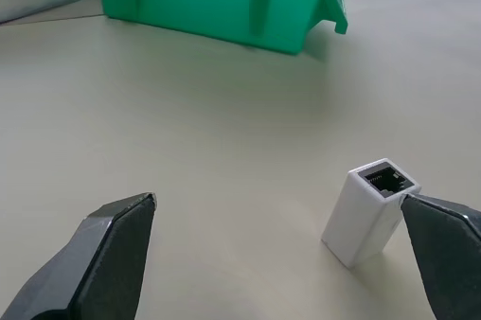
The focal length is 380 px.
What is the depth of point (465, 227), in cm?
7.7
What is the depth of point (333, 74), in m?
0.254
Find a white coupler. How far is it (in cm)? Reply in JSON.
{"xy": [368, 209], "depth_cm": 12.0}
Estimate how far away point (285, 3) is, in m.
0.229
